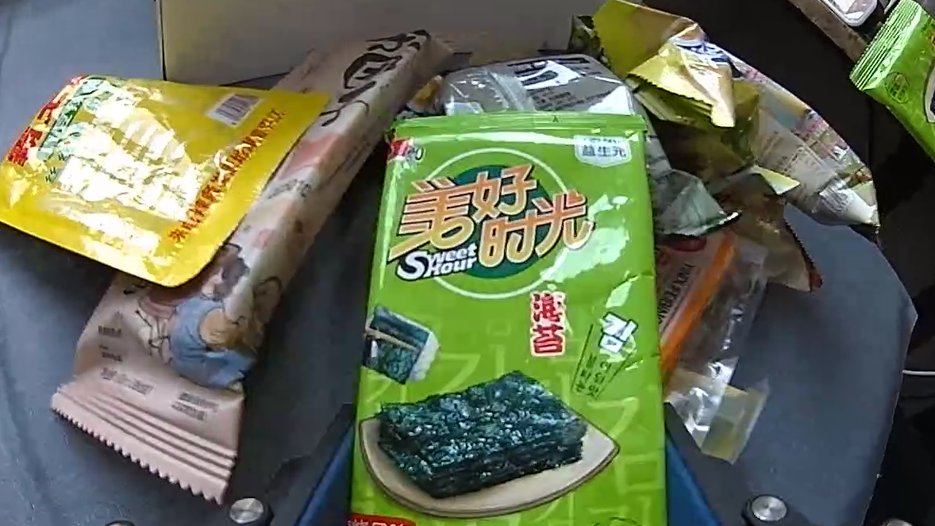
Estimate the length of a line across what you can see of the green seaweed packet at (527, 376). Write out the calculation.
Real size ≈ 6.7 cm
Edges: (359, 376), (661, 376)
Size in the image = 661 − 359 = 302 px
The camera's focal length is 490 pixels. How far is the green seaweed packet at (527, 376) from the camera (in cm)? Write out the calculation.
Depth = focal length × real size ÷ size in the image = 490 × 6.7 ÷ 302 = 10.9 cm
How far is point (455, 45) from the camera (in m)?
0.236
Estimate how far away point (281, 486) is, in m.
0.080
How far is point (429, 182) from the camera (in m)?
0.125
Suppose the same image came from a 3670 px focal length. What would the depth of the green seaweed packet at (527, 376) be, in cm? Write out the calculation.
Depth = focal length × real size ÷ size in the image = 3670 × 6.7 ÷ 302 = 81.4 cm
